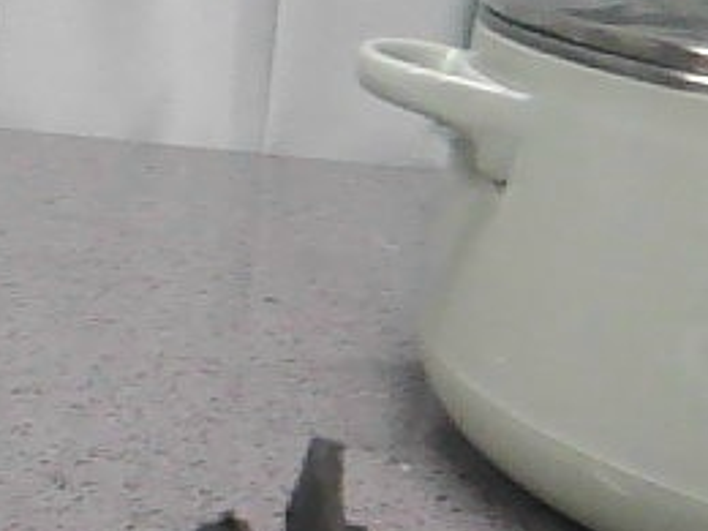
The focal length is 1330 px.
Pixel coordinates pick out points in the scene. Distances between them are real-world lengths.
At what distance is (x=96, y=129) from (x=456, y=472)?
0.443m

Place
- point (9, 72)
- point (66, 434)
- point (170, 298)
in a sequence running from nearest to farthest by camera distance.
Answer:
point (66, 434), point (170, 298), point (9, 72)

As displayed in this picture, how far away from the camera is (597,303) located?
0.333m

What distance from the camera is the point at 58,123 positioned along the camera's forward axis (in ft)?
2.550

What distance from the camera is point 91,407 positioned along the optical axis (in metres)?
0.415

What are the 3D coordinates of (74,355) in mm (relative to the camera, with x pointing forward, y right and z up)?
(456, -96, -31)

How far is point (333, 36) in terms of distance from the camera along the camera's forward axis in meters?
0.771

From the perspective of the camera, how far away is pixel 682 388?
320mm

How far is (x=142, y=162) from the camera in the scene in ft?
2.404

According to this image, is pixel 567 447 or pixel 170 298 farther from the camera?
pixel 170 298

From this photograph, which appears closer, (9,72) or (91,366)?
(91,366)

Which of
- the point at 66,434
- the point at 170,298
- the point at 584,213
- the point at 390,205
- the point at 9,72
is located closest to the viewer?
the point at 584,213

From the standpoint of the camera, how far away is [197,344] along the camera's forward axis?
1.571 ft

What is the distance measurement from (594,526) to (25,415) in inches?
6.79

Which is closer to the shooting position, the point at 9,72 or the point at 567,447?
the point at 567,447

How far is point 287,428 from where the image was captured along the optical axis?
419mm

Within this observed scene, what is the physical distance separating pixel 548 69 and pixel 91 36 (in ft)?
1.539

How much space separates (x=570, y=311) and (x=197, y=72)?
0.475 meters

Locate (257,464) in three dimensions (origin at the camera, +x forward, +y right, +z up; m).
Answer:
(0.390, -0.028, -0.059)

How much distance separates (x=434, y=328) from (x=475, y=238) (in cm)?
3.8

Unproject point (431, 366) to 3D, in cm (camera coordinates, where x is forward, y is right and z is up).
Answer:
(40.1, 2.3, -3.0)

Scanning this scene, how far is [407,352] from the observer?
496 millimetres

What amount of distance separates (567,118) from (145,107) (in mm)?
479
